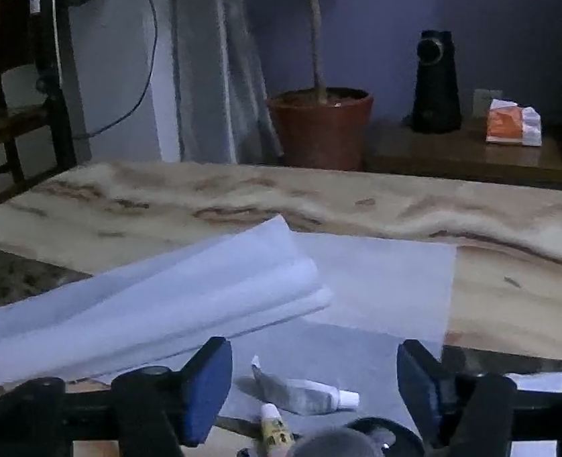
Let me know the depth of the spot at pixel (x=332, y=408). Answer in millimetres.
Approximately 239 millimetres.

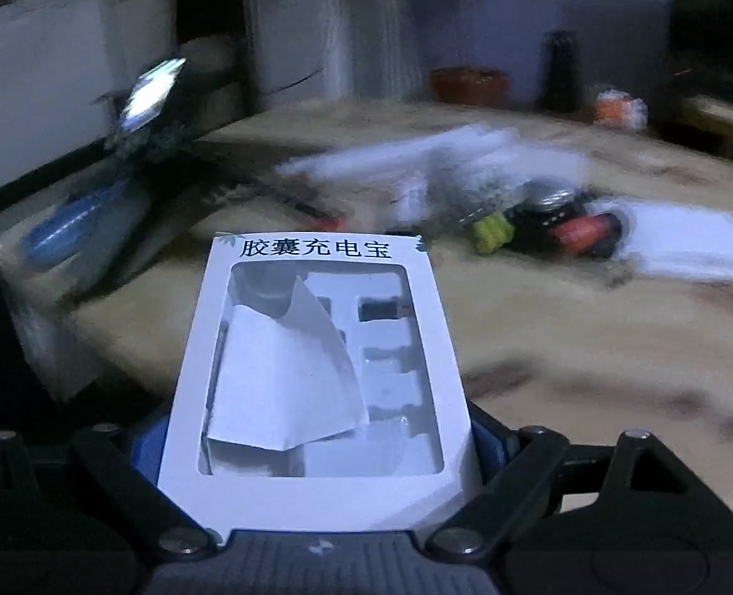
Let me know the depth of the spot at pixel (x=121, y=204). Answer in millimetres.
Approximately 315 millimetres.

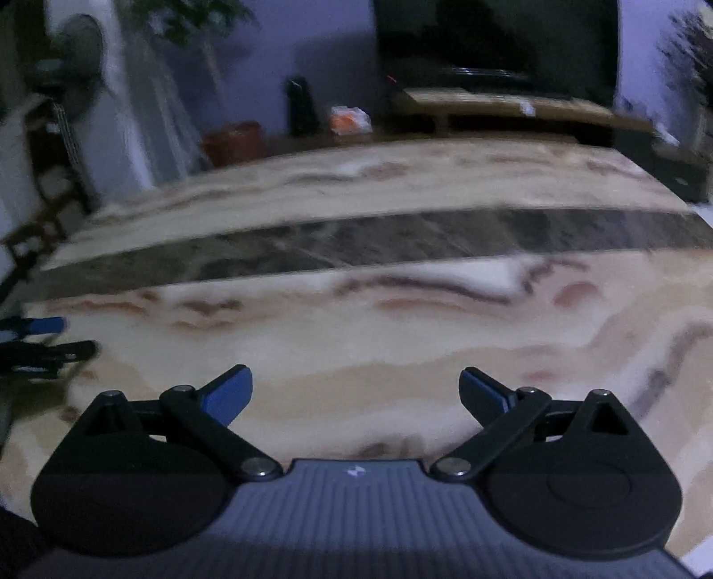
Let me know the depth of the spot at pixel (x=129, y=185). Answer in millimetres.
Approximately 1095 millimetres.

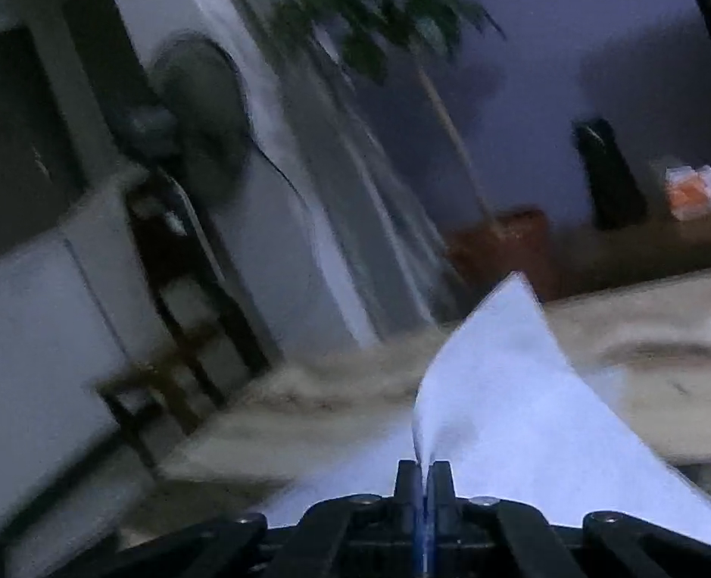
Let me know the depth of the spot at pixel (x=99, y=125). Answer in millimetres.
Approximately 2624 millimetres.

